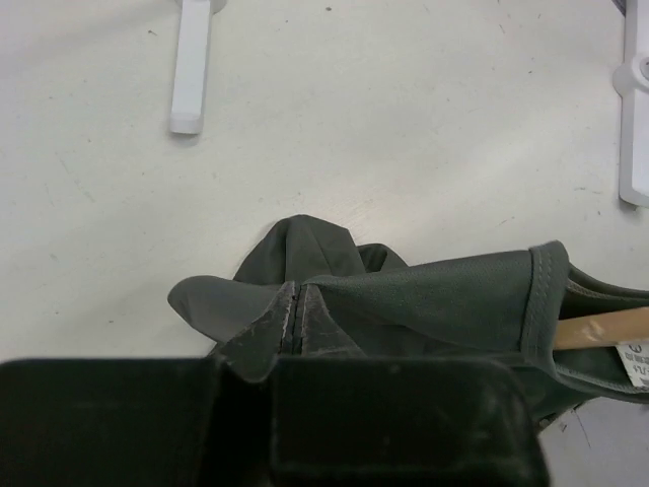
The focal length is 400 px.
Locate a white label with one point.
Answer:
(637, 363)

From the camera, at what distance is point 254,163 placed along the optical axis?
0.419 meters

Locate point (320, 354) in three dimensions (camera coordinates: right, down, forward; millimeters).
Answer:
(1, 22, 81)

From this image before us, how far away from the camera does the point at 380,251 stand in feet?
1.319

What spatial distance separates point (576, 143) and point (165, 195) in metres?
0.492

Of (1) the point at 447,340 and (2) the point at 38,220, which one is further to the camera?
(2) the point at 38,220

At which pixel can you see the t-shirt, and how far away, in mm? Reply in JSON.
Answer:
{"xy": [436, 294], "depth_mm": 160}

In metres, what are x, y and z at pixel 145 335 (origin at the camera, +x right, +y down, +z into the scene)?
(-0.158, 0.081, 0.365)

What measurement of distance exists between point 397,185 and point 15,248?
1.249 ft

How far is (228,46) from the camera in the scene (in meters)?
0.444

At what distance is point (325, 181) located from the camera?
1.404 ft

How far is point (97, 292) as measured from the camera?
36.6 cm

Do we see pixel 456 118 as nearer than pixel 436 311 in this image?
No

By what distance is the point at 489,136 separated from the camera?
474mm

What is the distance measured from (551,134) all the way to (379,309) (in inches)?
17.78

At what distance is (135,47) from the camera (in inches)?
16.75

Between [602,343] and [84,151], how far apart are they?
17.33 inches

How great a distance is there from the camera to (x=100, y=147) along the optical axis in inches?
15.59

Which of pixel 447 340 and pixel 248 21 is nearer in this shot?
pixel 447 340
